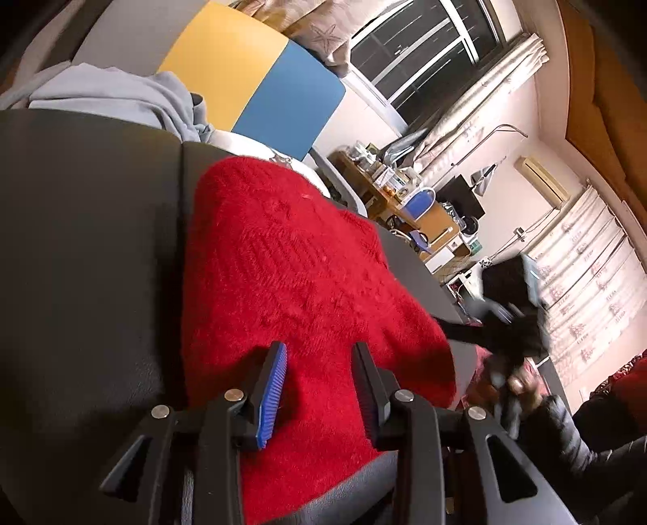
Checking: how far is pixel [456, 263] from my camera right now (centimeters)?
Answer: 272.3 centimeters
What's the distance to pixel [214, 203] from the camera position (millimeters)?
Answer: 157 millimeters
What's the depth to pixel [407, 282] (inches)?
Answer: 23.5 inches
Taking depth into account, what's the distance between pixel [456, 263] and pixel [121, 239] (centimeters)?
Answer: 317.7 centimeters
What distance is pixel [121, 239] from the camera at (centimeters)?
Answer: 16.3 centimeters
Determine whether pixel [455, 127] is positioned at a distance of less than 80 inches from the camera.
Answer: yes
